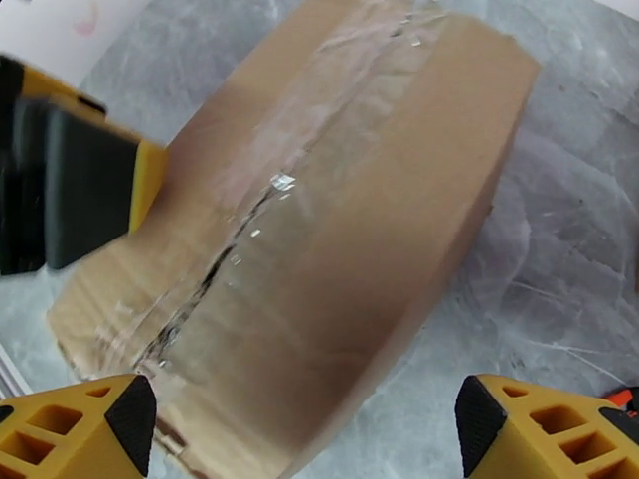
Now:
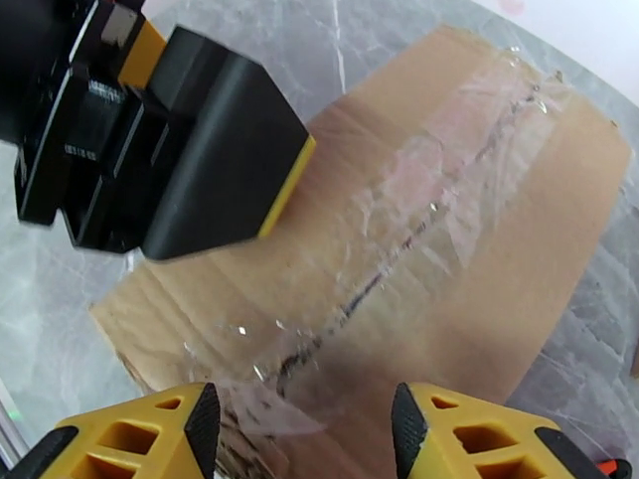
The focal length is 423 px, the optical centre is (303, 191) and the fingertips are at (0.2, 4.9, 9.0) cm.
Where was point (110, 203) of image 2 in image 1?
[9, 239]
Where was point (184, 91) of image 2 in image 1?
[25, 148]
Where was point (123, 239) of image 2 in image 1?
[30, 261]
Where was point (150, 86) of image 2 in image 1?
[10, 148]
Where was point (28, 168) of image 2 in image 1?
out of view
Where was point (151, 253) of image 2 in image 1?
[52, 266]
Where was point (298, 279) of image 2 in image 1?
[171, 259]
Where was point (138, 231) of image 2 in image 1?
[39, 252]
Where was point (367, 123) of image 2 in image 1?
[231, 109]
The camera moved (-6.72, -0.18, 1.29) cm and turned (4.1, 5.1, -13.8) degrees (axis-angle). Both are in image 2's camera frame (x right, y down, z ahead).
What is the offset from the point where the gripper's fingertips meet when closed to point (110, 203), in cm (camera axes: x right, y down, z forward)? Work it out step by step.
Match in image 1: (9, 239)
Lens distortion: too large to triangulate
Estimated depth ≈ 9.6 cm
Right of the camera ≈ -4.8 cm
Down from the camera ≈ 0.3 cm
Offset = (right, down, depth) - fingertips = (-4.8, 0.3, 9.6) - (0.2, 4.9, 9.0) = (-5.0, -4.6, 0.6) cm
If I closed now, would that point be between the fingertips? no
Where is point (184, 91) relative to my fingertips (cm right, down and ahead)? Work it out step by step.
Match in image 1: (25, 148)
Lens distortion: too large to triangulate
Estimated depth ≈ 9.5 cm
Right of the camera = (x - centre x) · depth / focal length = (184 - 303) · 9.5 / 423 = -2.7 cm
Down from the camera = (y - centre y) · depth / focal length = (91 - 191) · 9.5 / 423 = -2.2 cm
Offset = (right, down, depth) - fingertips = (-2.7, -2.2, 9.5) - (0.2, 4.9, 9.0) = (-2.9, -7.1, 0.5) cm
If I closed now, would that point be between the fingertips? no
